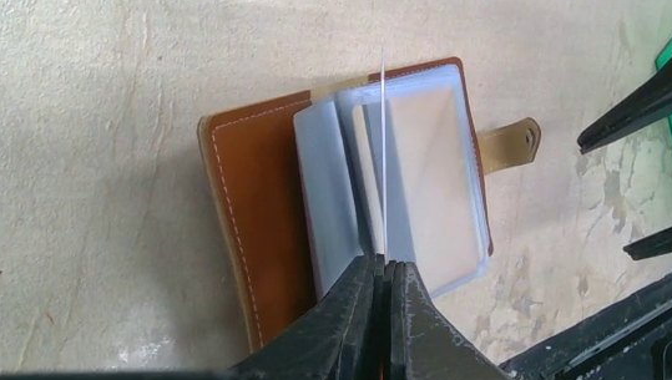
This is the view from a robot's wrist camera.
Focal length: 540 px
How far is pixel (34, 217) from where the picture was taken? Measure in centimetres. Maybe 16.3cm.
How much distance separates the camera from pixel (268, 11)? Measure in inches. Around 7.9in.
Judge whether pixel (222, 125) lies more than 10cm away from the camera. Yes.
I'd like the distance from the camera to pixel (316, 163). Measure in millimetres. 200mm, roughly.
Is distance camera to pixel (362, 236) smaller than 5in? No.
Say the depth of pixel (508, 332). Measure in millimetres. The camera is 295mm from pixel (508, 332).
